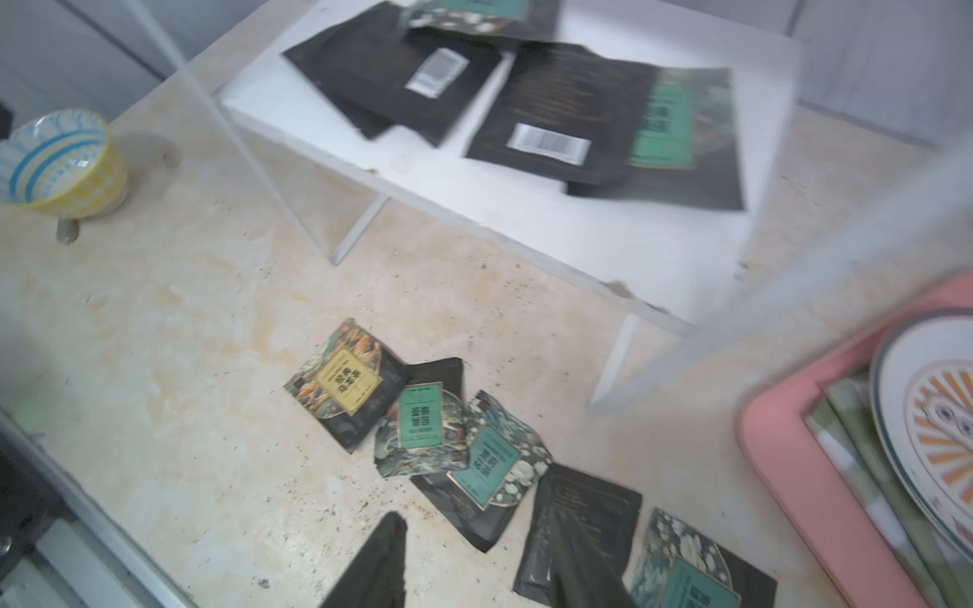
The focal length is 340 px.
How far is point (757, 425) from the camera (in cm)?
26.9
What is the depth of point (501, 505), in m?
0.255
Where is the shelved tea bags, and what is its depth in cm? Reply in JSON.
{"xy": [526, 105], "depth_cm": 18.0}
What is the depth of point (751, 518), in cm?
25.1
